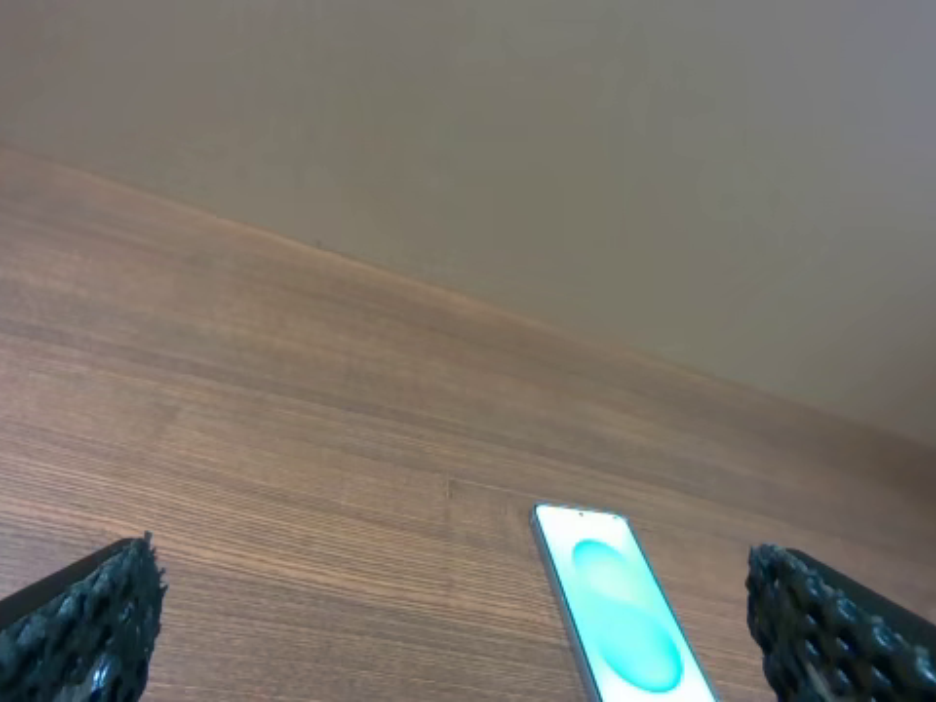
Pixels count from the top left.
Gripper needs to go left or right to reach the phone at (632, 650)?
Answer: Right, I think.
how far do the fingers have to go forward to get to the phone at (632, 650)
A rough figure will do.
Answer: Something like 0.16 meters.
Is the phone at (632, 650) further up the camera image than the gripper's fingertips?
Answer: No.
